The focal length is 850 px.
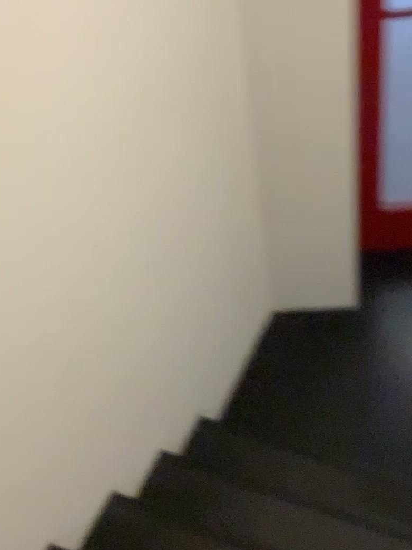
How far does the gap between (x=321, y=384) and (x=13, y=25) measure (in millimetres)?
2053

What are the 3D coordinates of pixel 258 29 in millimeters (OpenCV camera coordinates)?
(168, -786, 2736)

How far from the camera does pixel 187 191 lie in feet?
8.67

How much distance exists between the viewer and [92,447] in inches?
93.4

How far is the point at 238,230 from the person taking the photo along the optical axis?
3.12 metres

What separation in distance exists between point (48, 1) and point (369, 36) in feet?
5.68

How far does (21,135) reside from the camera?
1.78 meters

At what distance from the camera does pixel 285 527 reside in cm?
250

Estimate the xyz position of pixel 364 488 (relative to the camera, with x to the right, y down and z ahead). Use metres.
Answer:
(0.51, 0.69, 2.77)

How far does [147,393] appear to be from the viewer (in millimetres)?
2664

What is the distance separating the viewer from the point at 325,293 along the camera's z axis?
3522mm

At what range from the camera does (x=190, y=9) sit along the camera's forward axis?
95.2 inches

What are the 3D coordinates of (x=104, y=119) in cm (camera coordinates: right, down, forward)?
(-25, -38, 208)

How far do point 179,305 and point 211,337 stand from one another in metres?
0.36

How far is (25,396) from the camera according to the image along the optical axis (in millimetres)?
1999
